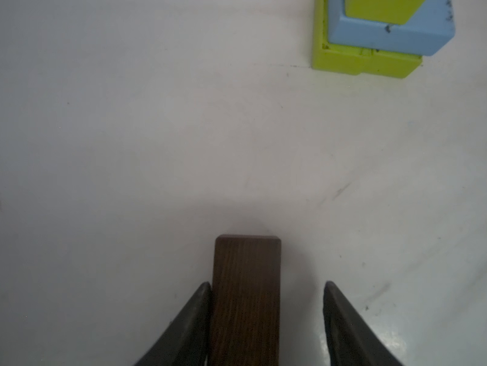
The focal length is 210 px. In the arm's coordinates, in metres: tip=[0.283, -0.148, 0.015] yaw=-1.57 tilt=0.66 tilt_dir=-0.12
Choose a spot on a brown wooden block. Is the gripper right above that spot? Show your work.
Brown wooden block: pixel (244, 339)
Going straight down, the gripper lands at: (267, 296)
Offset right in the picture ~ -0.010 m
Offset up in the picture ~ -0.007 m
Picture right, in the arm's axes = (cos(yaw), sin(yaw)) = (cos(-1.57), sin(-1.57)) = (0.001, -1.000)
Picture up, in the arm's axes = (-sin(yaw), cos(yaw)) = (1.000, 0.001)
Move = offset right * picture right + offset up * picture up = -0.010 * (0.001, -1.000) + (-0.007) * (1.000, 0.001) = (-0.007, 0.010) m
New position = tip + move = (0.283, -0.148) + (-0.007, 0.010) = (0.276, -0.138) m
Length of the move = sqrt((-0.007)**2 + 0.010**2) = 0.012 m
Lined up (within 0.02 m)? 0.012 < 0.02, so yes
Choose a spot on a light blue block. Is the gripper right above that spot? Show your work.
Light blue block: pixel (418, 37)
Going straight down, the gripper lands at: (267, 296)
Offset right in the picture ~ 0.075 m
Offset up in the picture ~ 0.117 m
Picture right, in the arm's axes = (cos(yaw), sin(yaw)) = (cos(-1.57), sin(-1.57)) = (0.001, -1.000)
Picture up, in the arm's axes = (-sin(yaw), cos(yaw)) = (1.000, 0.001)
Move = offset right * picture right + offset up * picture up = 0.075 * (0.001, -1.000) + 0.117 * (1.000, 0.001) = (0.117, -0.075) m
New position = tip + move = (0.283, -0.148) + (0.117, -0.075) = (0.400, -0.223) m
Length of the move = sqrt(0.117**2 + (-0.075)**2) = 0.139 m
Lined up (within 0.02 m)? 0.139 >= 0.02, so no
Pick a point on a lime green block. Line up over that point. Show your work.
Lime green block: pixel (351, 60)
Going straight down, the gripper lands at: (267, 296)
Offset right in the picture ~ 0.048 m
Offset up in the picture ~ 0.115 m
Picture right, in the arm's axes = (cos(yaw), sin(yaw)) = (cos(-1.57), sin(-1.57)) = (0.001, -1.000)
Picture up, in the arm's axes = (-sin(yaw), cos(yaw)) = (1.000, 0.001)
Move = offset right * picture right + offset up * picture up = 0.048 * (0.001, -1.000) + 0.115 * (1.000, 0.001) = (0.115, -0.048) m
New position = tip + move = (0.283, -0.148) + (0.115, -0.048) = (0.398, -0.196) m
Length of the move = sqrt(0.115**2 + (-0.048)**2) = 0.125 m
Lined up to begin with (within 0.02 m)? 0.125 >= 0.02, so no
